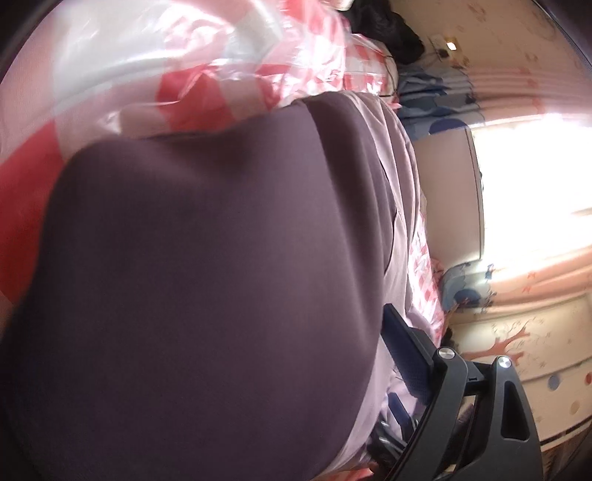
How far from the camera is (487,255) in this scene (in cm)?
117.0

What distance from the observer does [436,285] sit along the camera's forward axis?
1273 millimetres

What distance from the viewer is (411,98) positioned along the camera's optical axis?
790mm

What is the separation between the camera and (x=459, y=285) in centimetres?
129.4

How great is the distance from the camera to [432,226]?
48.55 inches

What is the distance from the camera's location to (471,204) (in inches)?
41.03

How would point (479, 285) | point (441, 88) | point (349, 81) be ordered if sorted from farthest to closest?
point (479, 285)
point (441, 88)
point (349, 81)

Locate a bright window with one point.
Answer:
[537, 167]

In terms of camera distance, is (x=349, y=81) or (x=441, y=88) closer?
(x=349, y=81)

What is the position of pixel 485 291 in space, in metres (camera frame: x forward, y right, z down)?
(1.203, 1.343, 0.312)

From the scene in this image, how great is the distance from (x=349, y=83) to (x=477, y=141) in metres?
1.047

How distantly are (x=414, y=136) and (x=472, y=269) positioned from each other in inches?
38.46

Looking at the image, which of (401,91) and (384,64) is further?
(401,91)

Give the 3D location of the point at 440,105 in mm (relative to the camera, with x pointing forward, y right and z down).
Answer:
(733, 649, -650)

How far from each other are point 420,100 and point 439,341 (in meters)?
1.329

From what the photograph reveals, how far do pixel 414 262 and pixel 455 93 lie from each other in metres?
0.823

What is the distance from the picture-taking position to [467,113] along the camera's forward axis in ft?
2.205

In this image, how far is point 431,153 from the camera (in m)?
0.963
